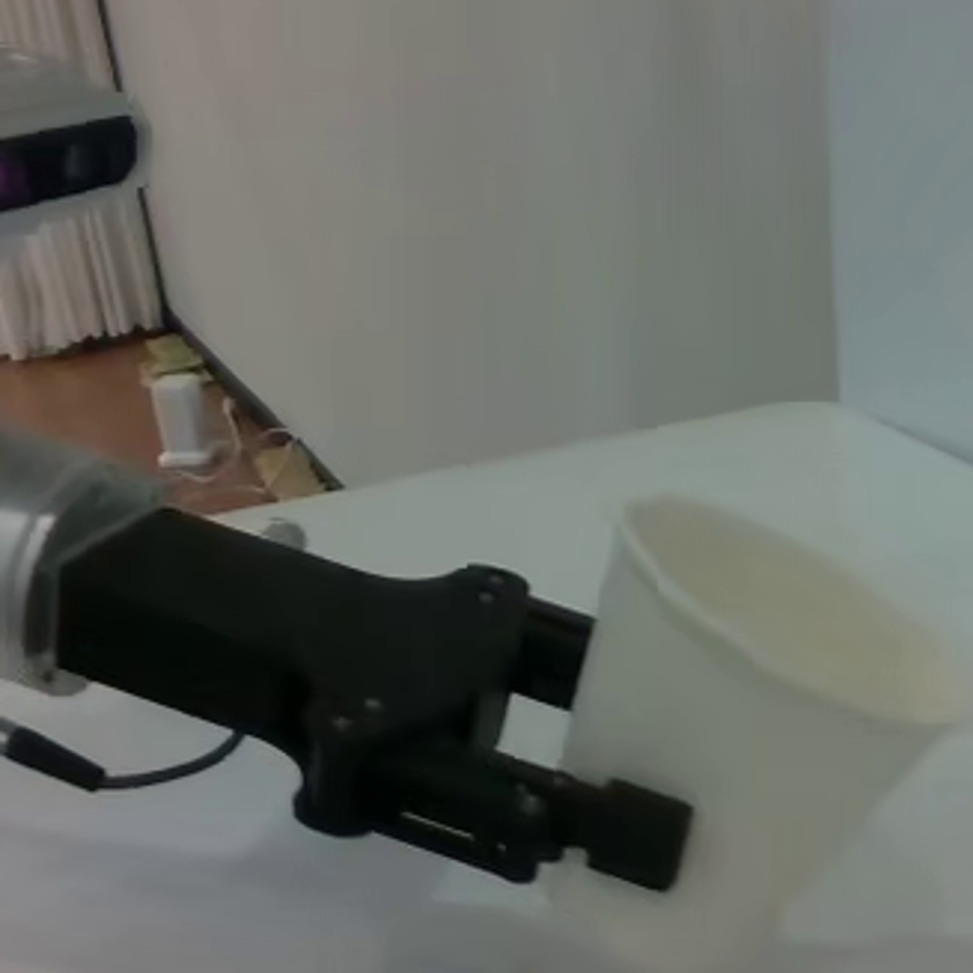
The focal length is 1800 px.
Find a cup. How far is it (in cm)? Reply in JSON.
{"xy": [766, 748], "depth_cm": 33.6}
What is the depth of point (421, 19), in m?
1.52
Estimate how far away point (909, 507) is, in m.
0.71
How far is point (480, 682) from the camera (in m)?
0.37
